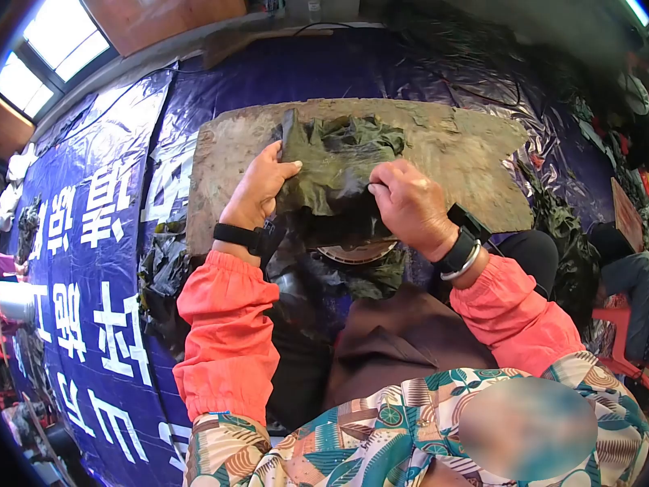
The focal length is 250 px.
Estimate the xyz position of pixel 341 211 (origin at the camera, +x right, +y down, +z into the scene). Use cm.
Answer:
(2.5, -4.9, 37.7)

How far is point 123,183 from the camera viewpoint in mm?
869

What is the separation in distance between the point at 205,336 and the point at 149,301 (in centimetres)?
58.8

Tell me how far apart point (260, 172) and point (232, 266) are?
12.5 centimetres

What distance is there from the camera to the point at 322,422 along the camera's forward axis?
0.672 feet

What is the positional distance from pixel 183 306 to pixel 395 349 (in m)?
0.269

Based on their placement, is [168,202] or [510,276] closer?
[510,276]

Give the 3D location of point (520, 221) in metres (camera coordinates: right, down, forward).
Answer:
(0.413, -0.047, 0.406)

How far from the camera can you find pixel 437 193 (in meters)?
0.277

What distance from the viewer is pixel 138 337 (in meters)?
0.746

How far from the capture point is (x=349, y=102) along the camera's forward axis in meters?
0.447

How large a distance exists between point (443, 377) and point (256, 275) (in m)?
0.245

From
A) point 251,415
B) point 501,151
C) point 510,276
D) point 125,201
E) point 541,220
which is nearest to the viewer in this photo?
point 251,415

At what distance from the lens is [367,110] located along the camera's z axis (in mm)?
437

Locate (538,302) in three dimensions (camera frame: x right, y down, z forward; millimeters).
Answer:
(278, 78, 229)

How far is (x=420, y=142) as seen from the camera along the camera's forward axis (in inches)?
16.82

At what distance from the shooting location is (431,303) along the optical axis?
42.1 centimetres

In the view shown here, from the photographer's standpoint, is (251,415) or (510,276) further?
(510,276)

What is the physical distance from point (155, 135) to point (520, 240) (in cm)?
139.3

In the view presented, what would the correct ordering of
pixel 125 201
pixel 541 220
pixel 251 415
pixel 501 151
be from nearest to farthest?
1. pixel 251 415
2. pixel 501 151
3. pixel 541 220
4. pixel 125 201

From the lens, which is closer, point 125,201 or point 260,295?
point 260,295

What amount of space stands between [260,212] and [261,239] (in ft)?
0.115

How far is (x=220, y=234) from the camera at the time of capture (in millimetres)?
292
